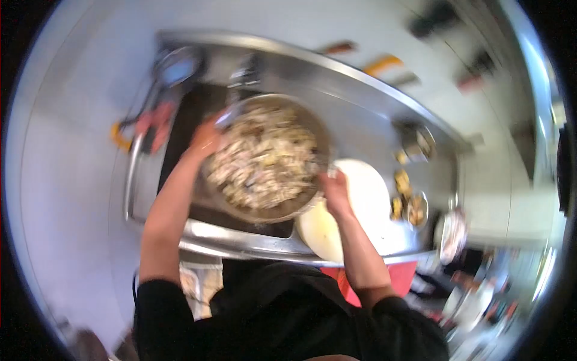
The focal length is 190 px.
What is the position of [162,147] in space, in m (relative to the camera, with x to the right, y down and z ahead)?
(-0.442, -0.082, 0.537)

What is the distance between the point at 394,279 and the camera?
1.043 metres

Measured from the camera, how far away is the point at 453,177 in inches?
33.53

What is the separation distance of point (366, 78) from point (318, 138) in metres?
0.294

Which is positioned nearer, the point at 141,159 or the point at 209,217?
the point at 141,159

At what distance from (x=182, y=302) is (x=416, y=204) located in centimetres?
106.9

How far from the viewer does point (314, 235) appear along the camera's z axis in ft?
1.859

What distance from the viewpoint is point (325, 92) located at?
2.553 ft

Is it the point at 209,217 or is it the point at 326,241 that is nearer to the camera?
the point at 326,241

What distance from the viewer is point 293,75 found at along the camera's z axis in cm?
75.3

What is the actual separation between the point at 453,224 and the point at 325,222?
757mm

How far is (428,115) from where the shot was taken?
25.70 inches

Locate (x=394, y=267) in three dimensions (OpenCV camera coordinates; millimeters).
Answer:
(755, 688, 1036)

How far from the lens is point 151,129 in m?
0.501

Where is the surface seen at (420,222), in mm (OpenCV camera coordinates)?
(641, 253, 716)

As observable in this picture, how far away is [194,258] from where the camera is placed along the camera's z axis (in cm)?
75.4

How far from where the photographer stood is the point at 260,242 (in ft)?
2.010

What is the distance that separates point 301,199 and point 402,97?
568 millimetres

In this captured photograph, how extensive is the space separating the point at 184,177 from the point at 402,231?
87.7 cm

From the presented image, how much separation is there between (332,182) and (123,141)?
71.2 centimetres

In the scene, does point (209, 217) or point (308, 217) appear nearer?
point (308, 217)
